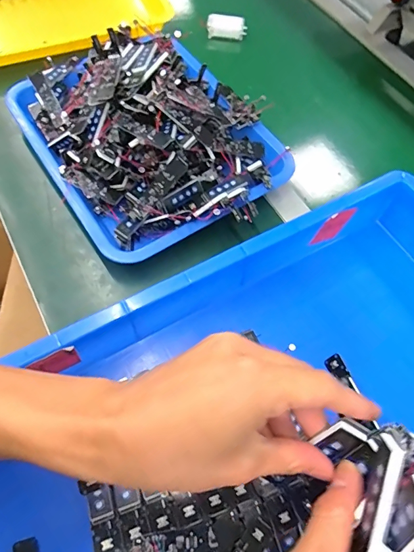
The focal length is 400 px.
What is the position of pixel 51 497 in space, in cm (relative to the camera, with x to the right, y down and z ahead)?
(-13.1, 18.7, 33.5)

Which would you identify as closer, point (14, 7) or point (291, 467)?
point (291, 467)

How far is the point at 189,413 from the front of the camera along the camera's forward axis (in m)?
0.177

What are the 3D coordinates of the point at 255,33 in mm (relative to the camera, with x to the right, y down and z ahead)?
(107, -529, 869)

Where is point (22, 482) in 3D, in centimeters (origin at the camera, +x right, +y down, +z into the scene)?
(-15.6, 17.4, 33.5)

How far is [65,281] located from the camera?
44.1 cm

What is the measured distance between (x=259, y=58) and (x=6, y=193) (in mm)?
660

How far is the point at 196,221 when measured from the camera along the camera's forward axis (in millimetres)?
438

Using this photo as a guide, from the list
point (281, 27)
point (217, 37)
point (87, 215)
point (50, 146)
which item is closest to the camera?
point (87, 215)

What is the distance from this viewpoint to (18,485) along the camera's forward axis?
33.4 centimetres

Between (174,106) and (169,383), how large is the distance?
33.4 cm

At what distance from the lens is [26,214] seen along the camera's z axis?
0.479 meters

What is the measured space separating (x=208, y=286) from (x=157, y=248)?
0.083 meters

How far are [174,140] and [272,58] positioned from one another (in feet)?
1.941

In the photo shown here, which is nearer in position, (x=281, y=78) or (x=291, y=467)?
(x=291, y=467)

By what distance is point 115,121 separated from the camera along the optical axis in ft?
1.420

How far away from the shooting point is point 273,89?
92.5cm

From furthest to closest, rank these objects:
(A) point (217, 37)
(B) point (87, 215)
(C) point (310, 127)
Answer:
1. (C) point (310, 127)
2. (A) point (217, 37)
3. (B) point (87, 215)

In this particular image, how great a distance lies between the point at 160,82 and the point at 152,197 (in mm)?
133

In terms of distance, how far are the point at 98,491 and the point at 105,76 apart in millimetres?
392

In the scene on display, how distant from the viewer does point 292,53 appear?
854 mm

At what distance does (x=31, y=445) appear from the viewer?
189 mm

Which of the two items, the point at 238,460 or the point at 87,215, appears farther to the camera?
the point at 87,215
